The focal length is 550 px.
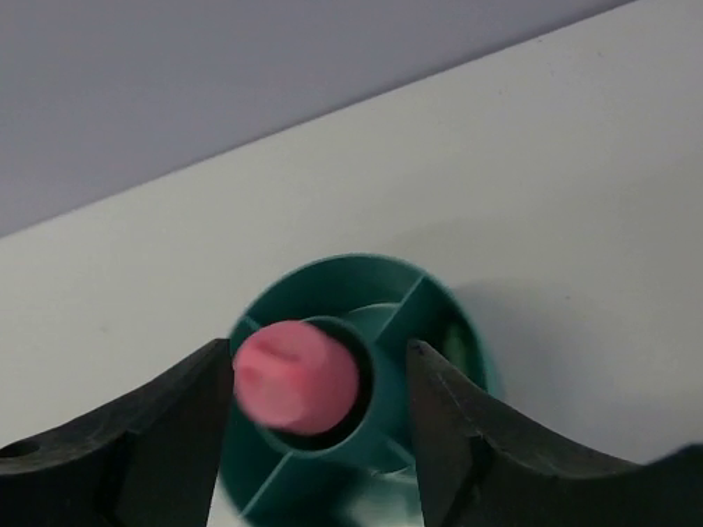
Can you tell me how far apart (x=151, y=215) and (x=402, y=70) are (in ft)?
0.843

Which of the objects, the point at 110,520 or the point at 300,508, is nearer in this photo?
the point at 110,520

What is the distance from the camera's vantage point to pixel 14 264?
0.552m

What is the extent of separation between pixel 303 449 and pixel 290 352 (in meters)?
0.052

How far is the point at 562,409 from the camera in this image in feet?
0.994

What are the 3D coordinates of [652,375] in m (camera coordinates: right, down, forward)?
(0.161, 0.060, 0.293)

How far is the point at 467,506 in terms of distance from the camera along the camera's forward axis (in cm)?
7.9

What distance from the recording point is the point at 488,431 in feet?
0.280

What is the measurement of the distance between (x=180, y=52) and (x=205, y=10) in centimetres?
4.2

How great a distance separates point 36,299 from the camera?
0.515 meters

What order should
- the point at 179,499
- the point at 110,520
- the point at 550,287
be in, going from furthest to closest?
1. the point at 550,287
2. the point at 179,499
3. the point at 110,520

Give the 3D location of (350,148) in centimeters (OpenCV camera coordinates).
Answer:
(-0.1, -9.1, 43.9)

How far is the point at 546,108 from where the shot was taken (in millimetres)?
387

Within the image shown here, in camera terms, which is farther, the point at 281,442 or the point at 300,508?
the point at 300,508

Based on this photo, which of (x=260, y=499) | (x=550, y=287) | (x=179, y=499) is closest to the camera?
(x=179, y=499)

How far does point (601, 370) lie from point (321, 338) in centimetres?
18.0

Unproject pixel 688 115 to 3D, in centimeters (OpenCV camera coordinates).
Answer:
(21.0, -9.2, 34.6)

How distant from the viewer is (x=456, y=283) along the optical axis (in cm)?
35.8

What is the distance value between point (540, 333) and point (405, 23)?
0.237 m

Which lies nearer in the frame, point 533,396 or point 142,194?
point 533,396

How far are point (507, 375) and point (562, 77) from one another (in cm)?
21.7

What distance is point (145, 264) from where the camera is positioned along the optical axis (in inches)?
18.75

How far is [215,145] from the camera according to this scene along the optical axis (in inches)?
19.32
